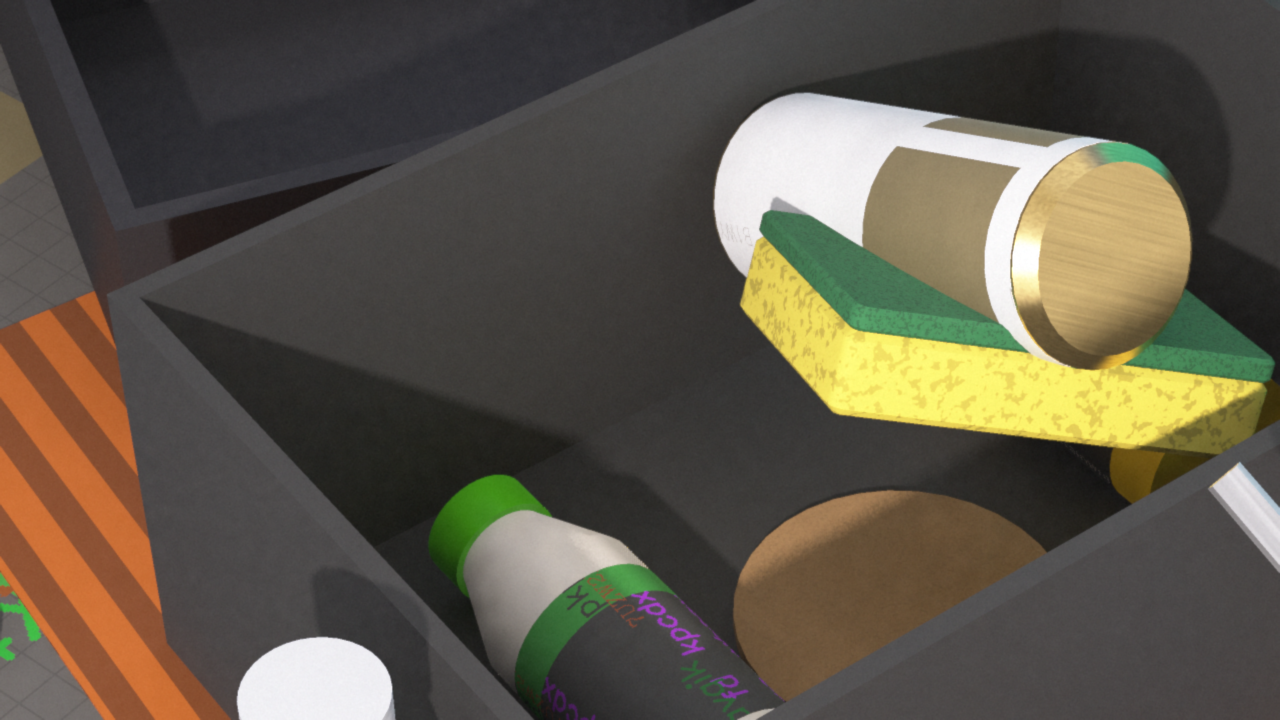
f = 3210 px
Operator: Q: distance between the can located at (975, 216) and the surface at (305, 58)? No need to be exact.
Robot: 33 centimeters
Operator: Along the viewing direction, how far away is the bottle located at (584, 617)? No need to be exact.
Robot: 77 centimeters
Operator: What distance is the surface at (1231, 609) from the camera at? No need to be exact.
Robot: 73 centimeters
